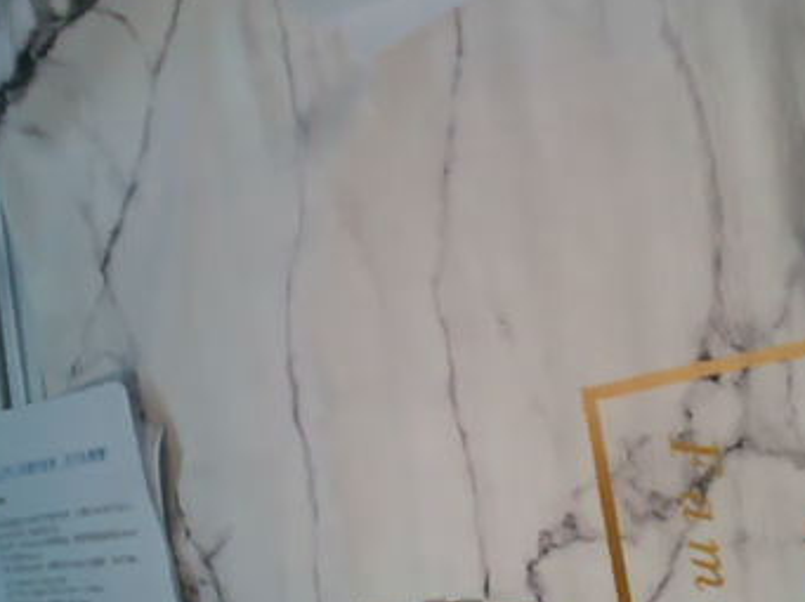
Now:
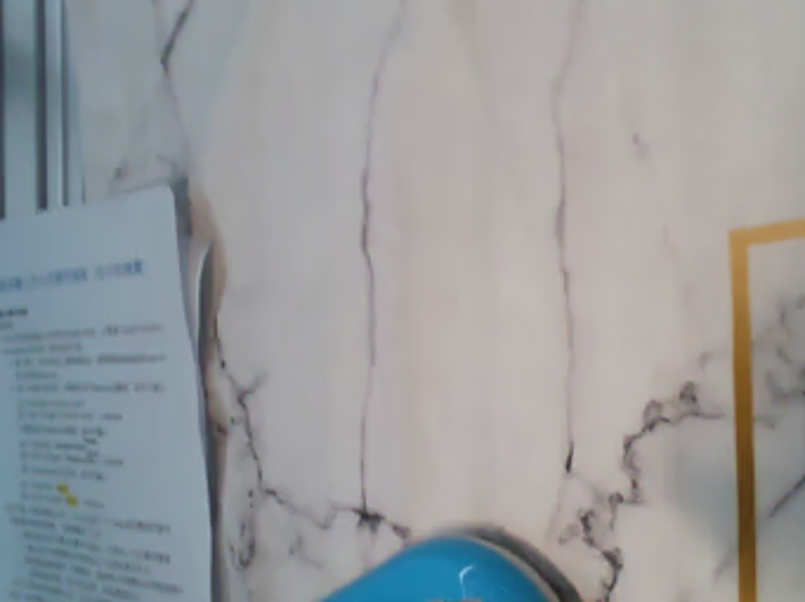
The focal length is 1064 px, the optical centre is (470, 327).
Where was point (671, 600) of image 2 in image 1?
out of view
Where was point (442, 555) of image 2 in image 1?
out of view
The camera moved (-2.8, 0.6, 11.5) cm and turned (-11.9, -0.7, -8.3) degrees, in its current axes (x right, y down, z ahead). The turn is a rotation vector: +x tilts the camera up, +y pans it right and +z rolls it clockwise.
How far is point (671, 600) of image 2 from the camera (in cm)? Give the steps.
Match in image 1: out of view, so can't triangulate
Estimated depth: about 31.6 cm
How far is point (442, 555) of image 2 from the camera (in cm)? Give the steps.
Match in image 1: out of view, so can't triangulate
Estimated depth: about 33.1 cm
